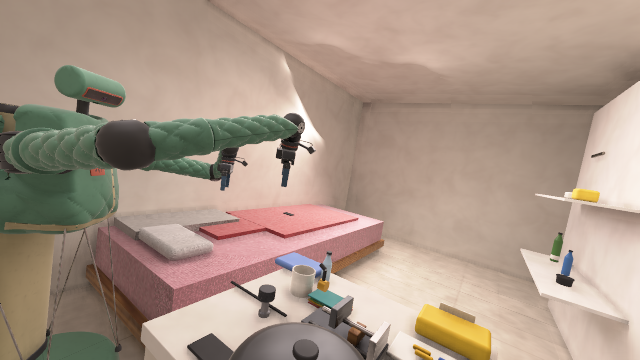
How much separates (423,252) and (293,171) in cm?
262.3

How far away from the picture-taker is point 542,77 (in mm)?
2907

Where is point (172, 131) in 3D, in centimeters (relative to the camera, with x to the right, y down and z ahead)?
(-34.6, -11.4, 60.4)

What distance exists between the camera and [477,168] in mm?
4217

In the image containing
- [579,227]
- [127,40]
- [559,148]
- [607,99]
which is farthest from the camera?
[559,148]

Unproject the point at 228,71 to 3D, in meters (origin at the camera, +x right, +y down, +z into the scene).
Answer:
(-0.972, -1.153, 2.738)

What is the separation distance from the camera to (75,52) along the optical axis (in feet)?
5.81

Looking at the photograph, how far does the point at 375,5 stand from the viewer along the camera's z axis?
2.10m

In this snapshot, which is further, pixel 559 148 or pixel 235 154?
pixel 559 148

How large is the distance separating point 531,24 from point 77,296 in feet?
13.29

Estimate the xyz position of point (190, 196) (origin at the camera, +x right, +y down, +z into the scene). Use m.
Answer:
(-1.326, 0.169, 2.638)

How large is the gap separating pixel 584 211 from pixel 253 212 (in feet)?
11.47

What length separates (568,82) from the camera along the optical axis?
2.93 meters

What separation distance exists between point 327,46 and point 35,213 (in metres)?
2.89

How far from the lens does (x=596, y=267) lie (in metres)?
2.06

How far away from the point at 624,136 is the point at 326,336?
2927 millimetres

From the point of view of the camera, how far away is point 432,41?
2516 millimetres

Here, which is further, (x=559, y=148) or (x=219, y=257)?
(x=559, y=148)

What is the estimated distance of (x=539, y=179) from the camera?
12.409 feet

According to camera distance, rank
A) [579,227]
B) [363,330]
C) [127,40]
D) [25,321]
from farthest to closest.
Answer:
1. [579,227]
2. [127,40]
3. [25,321]
4. [363,330]

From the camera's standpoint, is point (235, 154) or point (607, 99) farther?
point (607, 99)

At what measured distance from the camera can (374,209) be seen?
204.12 inches

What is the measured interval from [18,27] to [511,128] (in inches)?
210.95
